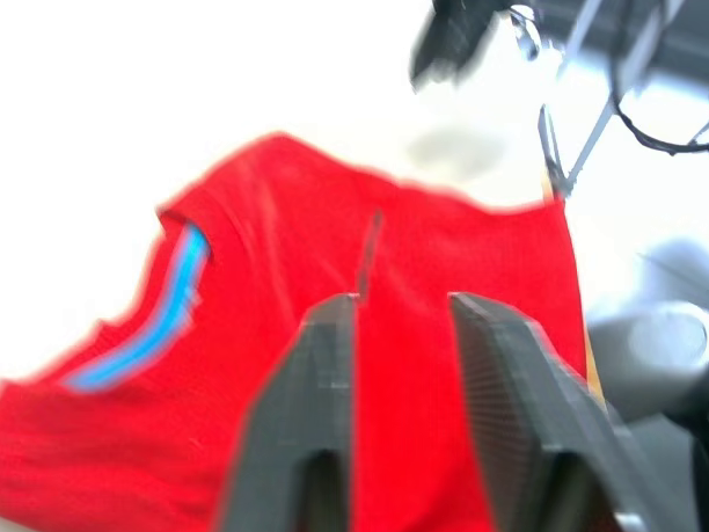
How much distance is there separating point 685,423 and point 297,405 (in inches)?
16.79

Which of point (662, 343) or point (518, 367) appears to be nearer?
point (518, 367)

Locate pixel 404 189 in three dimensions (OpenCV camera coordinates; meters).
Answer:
(0.032, -0.049, 0.292)

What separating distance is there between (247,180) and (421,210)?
0.361ft

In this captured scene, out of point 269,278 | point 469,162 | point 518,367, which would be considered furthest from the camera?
point 469,162

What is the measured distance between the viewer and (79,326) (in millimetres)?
214

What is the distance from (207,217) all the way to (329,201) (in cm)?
7.3

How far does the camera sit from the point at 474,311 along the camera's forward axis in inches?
3.22

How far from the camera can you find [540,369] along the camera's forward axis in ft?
0.22

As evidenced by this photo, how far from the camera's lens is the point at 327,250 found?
0.26 m

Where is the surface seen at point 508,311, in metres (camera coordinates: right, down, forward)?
(0.027, 0.008, 0.081)

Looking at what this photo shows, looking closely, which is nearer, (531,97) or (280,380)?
(280,380)

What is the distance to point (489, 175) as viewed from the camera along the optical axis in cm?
32.6

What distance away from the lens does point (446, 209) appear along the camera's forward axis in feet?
0.93

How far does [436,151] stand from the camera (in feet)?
1.12

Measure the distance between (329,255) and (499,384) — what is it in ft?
0.63

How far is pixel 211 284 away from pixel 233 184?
0.247ft

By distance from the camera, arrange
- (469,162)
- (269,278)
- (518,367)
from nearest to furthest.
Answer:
(518,367) → (269,278) → (469,162)

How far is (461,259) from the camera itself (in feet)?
0.86

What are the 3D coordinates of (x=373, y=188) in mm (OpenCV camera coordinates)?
(12, -50, 293)

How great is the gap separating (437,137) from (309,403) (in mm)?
324

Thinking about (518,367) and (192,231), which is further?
(192,231)

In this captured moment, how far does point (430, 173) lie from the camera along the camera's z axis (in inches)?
12.70
